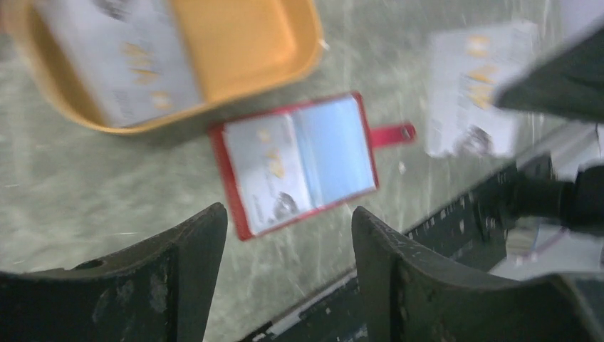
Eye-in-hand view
What lateral offset separates the pale plastic VIP credit card at (x=118, y=35) from the gripper's fingertips, in millimeters? Left by 110 mm
Need the left-right offset of the orange tray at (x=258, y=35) wrt the fingertips. I need it in millimeters. Left by 32 mm
How far must the end effector move forward until its tips are level with the pale plastic VIP credit card at (x=118, y=35), in millimeters? 106 mm
i need the depth for the orange tray
I need it in millimeters. 264 mm
